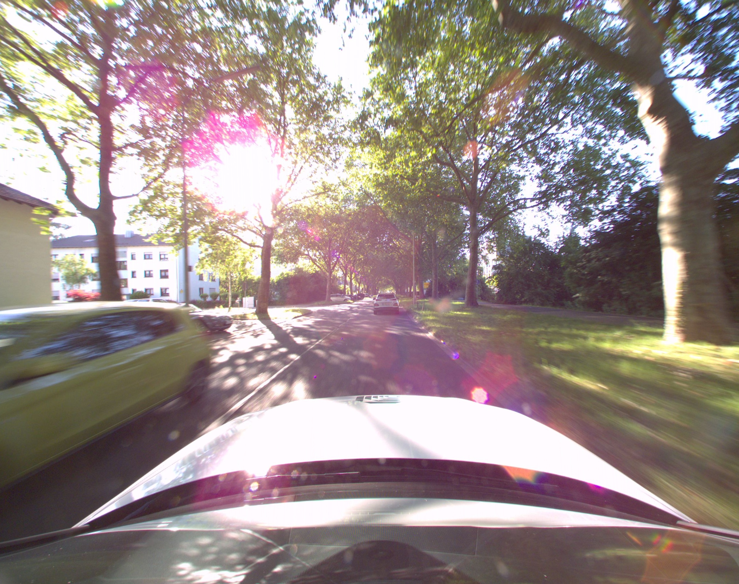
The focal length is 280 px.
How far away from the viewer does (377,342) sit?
826cm

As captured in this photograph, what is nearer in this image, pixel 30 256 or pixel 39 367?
pixel 39 367

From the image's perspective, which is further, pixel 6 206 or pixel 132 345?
pixel 6 206

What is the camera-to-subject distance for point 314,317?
18.4m

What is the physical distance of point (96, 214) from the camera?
828 cm

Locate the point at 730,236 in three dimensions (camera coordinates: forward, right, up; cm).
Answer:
(910, 1169, 175)

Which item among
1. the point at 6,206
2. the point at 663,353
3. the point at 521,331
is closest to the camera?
the point at 663,353

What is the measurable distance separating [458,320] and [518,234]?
44.5ft

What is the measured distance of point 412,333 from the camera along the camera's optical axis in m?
10.1

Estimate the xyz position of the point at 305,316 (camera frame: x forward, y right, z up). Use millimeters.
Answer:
(19061, -4774, -1773)

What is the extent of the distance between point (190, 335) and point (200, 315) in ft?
1.70

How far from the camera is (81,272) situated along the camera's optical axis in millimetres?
28078

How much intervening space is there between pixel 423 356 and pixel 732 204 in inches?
512

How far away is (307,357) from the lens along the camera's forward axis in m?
6.52

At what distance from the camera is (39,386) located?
2164 mm

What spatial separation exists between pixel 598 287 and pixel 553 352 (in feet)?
44.3

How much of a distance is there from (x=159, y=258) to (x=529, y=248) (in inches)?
2038

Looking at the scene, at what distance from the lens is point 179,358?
142 inches

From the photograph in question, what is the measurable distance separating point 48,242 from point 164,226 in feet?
19.9

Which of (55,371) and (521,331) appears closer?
(55,371)

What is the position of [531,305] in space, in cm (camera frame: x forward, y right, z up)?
(2005, 1133, -107)

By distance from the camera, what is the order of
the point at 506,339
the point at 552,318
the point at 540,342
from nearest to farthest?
the point at 540,342 → the point at 506,339 → the point at 552,318

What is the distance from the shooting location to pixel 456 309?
1879cm
